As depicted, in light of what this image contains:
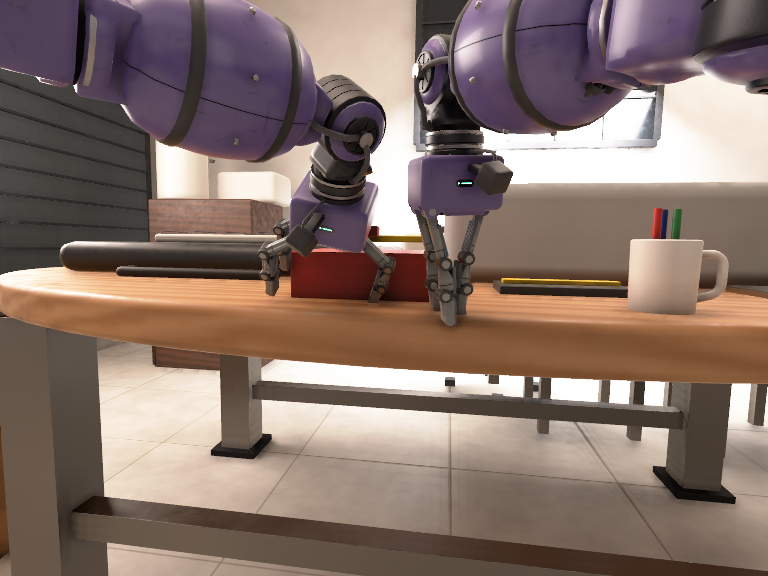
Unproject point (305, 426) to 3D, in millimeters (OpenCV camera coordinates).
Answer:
(-364, 642, 2006)

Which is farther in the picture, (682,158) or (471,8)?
(682,158)

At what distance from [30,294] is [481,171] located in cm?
78.2

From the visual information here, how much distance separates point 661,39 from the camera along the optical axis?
0.693 ft

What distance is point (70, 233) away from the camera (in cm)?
296.7

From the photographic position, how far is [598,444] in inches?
73.51

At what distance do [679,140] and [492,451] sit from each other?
2.75 m

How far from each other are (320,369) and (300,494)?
4.864 feet

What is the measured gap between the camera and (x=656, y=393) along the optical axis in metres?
2.54

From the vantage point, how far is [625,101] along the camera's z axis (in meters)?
3.08

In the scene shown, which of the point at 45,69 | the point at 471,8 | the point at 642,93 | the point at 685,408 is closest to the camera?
the point at 45,69

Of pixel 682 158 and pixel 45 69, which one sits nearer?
pixel 45 69

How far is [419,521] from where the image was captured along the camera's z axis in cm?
132.6

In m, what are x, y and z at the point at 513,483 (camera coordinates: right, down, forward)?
(0.463, 0.700, 1.548)

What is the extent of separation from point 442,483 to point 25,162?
301.4 centimetres

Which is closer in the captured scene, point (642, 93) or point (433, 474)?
point (433, 474)

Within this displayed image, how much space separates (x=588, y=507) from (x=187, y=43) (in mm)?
1634

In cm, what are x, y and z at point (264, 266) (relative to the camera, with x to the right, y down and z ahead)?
(-15.4, -2.8, 55.8)

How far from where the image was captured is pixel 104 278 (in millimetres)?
936

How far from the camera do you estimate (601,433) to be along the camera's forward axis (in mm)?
1979

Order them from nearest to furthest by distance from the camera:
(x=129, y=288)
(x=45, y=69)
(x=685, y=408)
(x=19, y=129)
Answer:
(x=45, y=69) < (x=129, y=288) < (x=685, y=408) < (x=19, y=129)

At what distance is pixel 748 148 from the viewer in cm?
304.8

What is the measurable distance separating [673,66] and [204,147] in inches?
12.49
